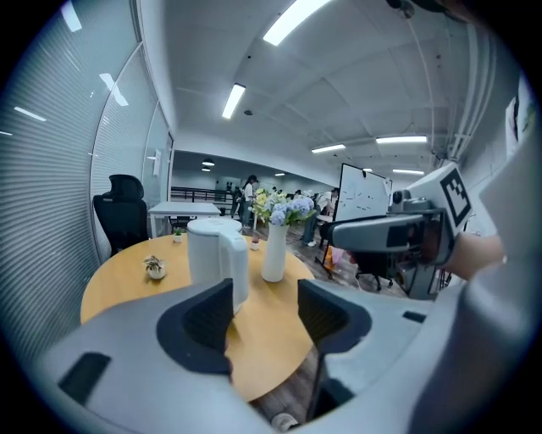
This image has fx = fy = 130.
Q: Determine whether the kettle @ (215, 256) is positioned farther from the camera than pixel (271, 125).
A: No.
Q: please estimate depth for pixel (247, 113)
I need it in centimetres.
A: Around 222cm.
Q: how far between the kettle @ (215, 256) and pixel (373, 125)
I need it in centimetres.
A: Around 476cm.
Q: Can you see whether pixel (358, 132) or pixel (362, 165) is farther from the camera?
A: Pixel (362, 165).
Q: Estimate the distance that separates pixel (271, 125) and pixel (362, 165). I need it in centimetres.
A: Around 451cm.
